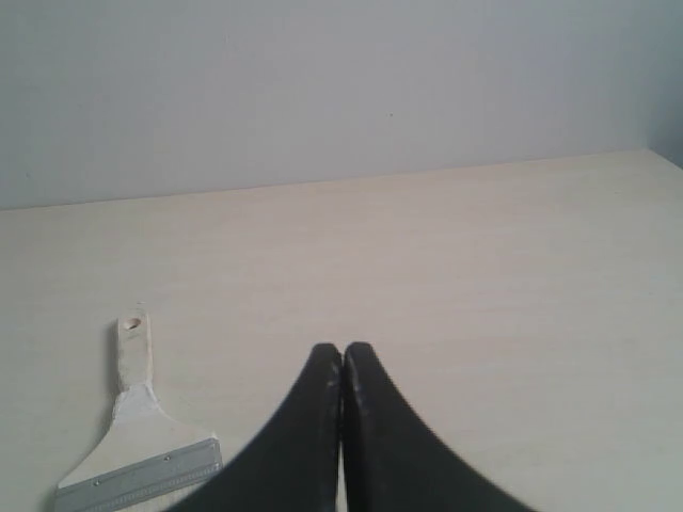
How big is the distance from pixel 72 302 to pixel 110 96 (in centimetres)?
25.7

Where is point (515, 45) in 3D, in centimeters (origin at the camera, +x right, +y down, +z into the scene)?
(20.7, -22.3, 62.1)

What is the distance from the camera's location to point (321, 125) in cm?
65.2

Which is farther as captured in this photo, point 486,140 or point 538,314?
point 486,140

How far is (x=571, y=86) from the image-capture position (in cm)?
65.6

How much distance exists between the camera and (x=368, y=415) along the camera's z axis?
85mm

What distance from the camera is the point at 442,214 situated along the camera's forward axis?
0.59 meters

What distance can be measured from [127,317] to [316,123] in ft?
1.07

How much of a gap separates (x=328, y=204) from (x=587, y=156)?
1.179ft

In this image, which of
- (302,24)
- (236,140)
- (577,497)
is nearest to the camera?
(577,497)

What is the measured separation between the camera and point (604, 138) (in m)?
0.70

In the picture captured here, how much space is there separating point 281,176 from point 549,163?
0.35m

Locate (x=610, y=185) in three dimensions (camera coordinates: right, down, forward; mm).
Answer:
(321, -60, 627)

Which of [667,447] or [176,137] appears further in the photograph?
[176,137]

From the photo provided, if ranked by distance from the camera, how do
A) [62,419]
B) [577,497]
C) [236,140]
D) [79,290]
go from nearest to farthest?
[577,497], [62,419], [79,290], [236,140]

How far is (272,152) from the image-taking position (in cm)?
66.4

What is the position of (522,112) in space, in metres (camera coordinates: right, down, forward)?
(0.231, -0.155, 0.667)

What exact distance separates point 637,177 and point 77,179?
68.6cm

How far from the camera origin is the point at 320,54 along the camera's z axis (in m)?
0.61

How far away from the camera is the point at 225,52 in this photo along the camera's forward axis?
595 mm

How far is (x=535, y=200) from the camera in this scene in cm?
60.5

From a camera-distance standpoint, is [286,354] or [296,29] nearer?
[286,354]

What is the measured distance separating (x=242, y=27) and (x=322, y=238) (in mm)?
251
